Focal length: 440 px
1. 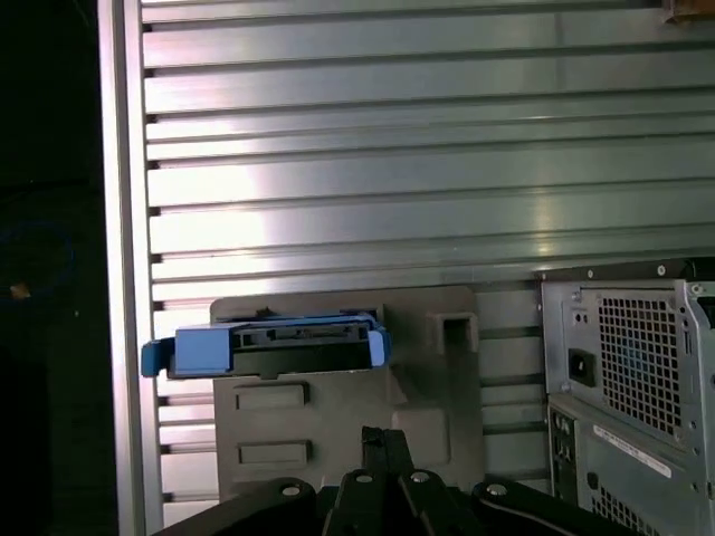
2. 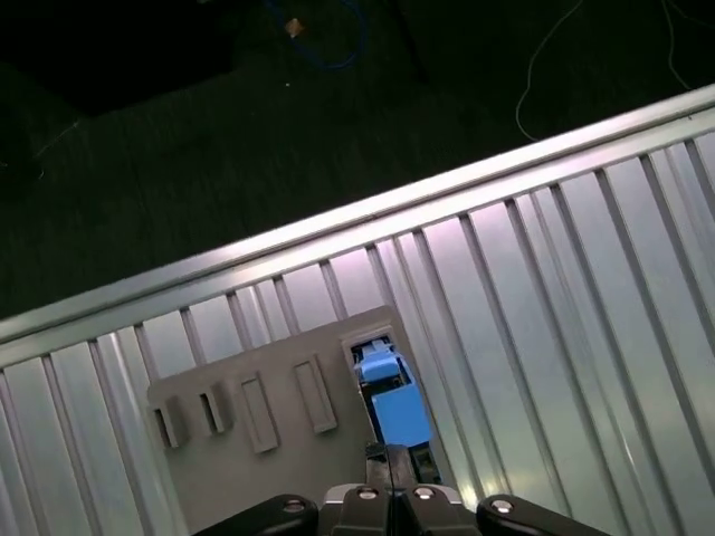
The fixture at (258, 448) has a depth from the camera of thirty-three centimetres.
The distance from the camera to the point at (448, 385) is thirty-five centimetres.
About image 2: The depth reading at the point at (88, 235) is one hundred fifteen centimetres.
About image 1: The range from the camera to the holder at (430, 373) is thirty-six centimetres.
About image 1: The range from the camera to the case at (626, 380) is twenty-eight centimetres.
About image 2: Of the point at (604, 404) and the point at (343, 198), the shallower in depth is the point at (604, 404).
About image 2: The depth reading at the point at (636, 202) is thirty-six centimetres.
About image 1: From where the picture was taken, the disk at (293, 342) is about twenty-one centimetres away.
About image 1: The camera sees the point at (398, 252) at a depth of thirty-seven centimetres.
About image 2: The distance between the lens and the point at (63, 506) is thirty-five centimetres.
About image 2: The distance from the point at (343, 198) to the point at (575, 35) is seventy-seven centimetres.
